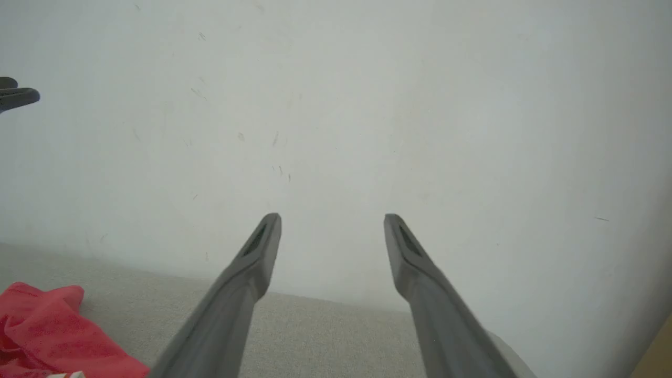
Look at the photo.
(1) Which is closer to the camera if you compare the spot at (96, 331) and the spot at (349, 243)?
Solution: spot at (96, 331)
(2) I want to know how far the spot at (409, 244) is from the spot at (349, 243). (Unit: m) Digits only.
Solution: 0.431
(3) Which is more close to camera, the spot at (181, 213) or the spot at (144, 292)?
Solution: spot at (144, 292)
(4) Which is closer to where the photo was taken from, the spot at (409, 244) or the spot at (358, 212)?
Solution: spot at (409, 244)
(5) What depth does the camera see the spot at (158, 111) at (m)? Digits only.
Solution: 0.454
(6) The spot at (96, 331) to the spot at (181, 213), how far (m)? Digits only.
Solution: 0.276
